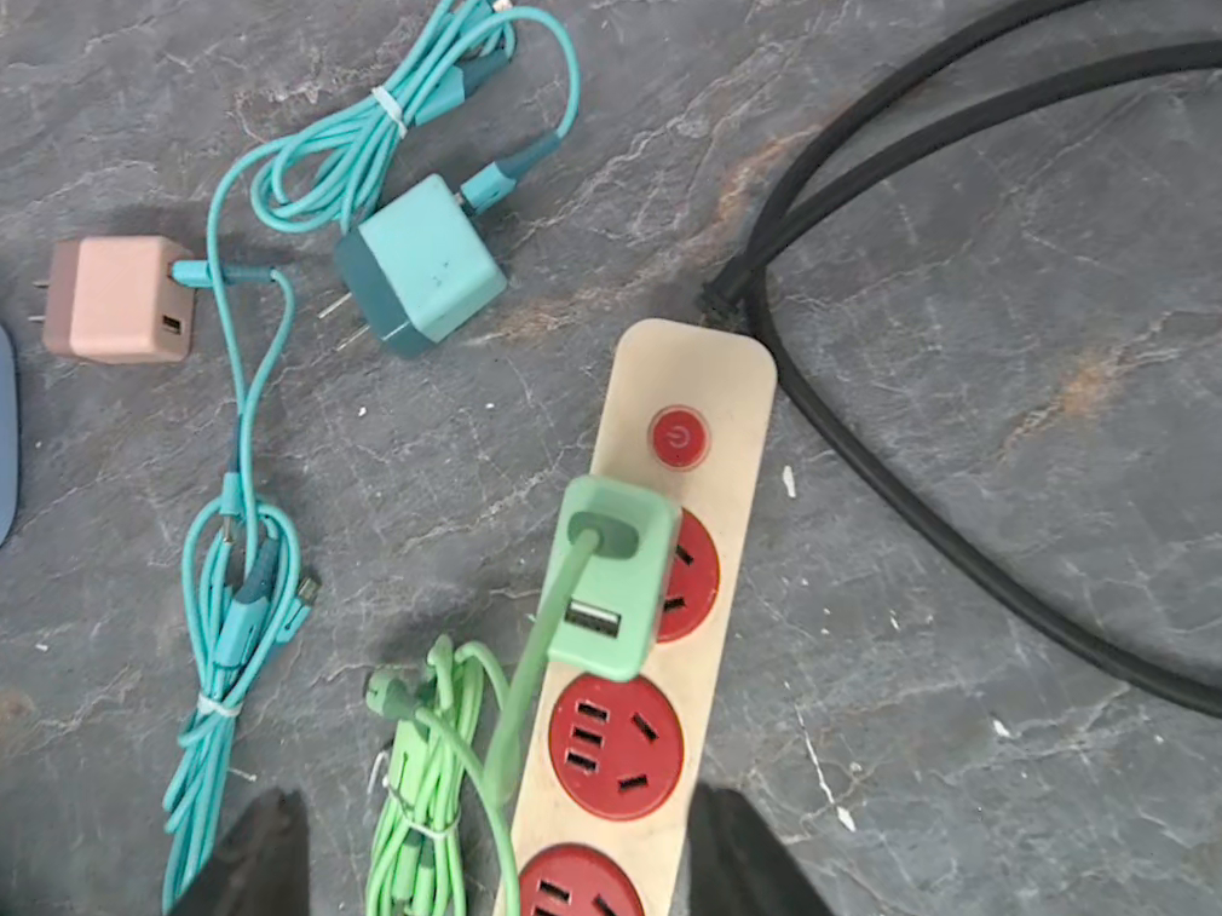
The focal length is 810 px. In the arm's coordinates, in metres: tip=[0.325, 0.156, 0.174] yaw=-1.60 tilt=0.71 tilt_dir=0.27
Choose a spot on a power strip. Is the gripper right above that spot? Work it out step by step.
Power strip: pixel (681, 387)
Going straight down, the gripper lands at: (624, 672)
Offset right in the picture ≈ 0.019 m
Offset up in the picture ≈ 0.074 m
Picture right, in the arm's axes = (cos(yaw), sin(yaw)) = (cos(-1.60), sin(-1.60)) = (-0.029, -1.000)
Picture up, in the arm's axes = (-sin(yaw), cos(yaw)) = (1.000, -0.029)
Move = offset right · picture right + offset up · picture up = 0.019 · (-0.029, -1.000) + 0.074 · (1.000, -0.029) = (0.073, -0.021) m
Target = tip + move = (0.325, 0.156) + (0.073, -0.021) = (0.398, 0.135) m
Distance to move = √(0.073² + (-0.021)²) = 0.076 m
Lined up (within 0.02 m)? 0.076 ≥ 0.02, so no
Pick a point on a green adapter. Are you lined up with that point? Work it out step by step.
Green adapter: pixel (605, 575)
Going straight down, the gripper lands at: (624, 672)
Offset right in the picture ≈ 0.001 m
Offset up in the picture ≈ 0.026 m
Picture right, in the arm's axes = (cos(yaw), sin(yaw)) = (cos(-1.60), sin(-1.60)) = (-0.029, -1.000)
Picture up, in the arm's axes = (-sin(yaw), cos(yaw)) = (1.000, -0.029)
Move = offset right · picture right + offset up · picture up = 0.001 · (-0.029, -1.000) + 0.026 · (1.000, -0.029) = (0.026, -0.002) m
Target = tip + move = (0.325, 0.156) + (0.026, -0.002) = (0.351, 0.154) m
Distance to move = √(0.026² + (-0.002)²) = 0.026 m
Lined up (within 0.02 m)? 0.026 ≥ 0.02, so no
